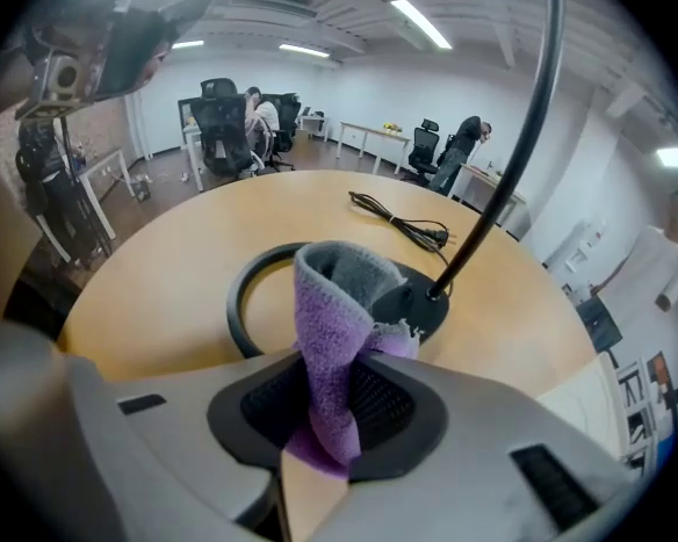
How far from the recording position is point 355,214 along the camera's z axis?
0.303 m

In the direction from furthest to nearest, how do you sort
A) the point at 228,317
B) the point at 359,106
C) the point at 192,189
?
the point at 359,106
the point at 192,189
the point at 228,317

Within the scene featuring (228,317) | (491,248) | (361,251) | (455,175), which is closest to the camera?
(361,251)

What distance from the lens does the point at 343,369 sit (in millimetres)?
87

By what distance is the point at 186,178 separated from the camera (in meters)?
1.855

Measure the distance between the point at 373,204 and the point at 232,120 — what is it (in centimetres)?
158.3

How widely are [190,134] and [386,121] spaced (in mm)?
3899

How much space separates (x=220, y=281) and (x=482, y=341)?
30.8 centimetres

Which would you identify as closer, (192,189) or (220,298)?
(220,298)

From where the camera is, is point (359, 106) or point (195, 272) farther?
point (359, 106)

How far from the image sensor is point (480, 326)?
0.614 ft

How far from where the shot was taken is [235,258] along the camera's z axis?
0.613 feet

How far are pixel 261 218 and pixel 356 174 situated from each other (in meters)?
0.329

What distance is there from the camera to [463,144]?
5.851 ft

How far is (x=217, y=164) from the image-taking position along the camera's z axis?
1.208 m

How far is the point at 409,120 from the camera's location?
2.789 meters

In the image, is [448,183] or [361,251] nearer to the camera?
[361,251]

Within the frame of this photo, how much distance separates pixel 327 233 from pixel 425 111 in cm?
414.1

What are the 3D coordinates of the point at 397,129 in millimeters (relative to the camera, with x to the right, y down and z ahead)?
(1038, -2402, 2393)

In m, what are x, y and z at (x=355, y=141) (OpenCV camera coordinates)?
(0.509, -3.604, 4.130)

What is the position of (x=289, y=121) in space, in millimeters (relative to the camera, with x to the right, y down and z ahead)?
(-642, -2006, 1820)

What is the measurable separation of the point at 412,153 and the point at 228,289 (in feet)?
11.385

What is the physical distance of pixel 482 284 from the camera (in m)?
0.246
